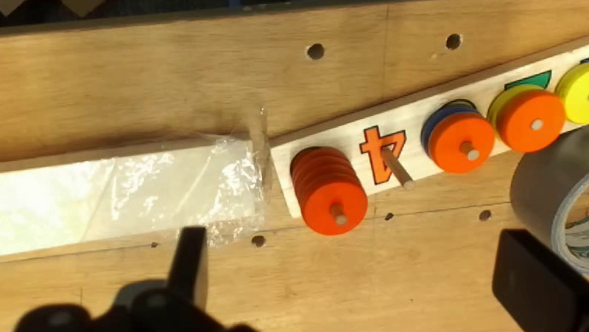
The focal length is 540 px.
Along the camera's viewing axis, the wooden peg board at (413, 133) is 32.9 centimeters out.
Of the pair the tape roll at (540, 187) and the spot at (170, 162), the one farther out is the tape roll at (540, 187).
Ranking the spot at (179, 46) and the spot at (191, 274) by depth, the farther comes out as the spot at (179, 46).
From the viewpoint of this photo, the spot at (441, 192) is 37.1 centimeters away.
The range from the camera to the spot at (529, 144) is 32.2 centimeters.
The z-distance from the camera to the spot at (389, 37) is 31.2 centimeters.
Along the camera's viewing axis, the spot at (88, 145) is 31.0 centimeters out.
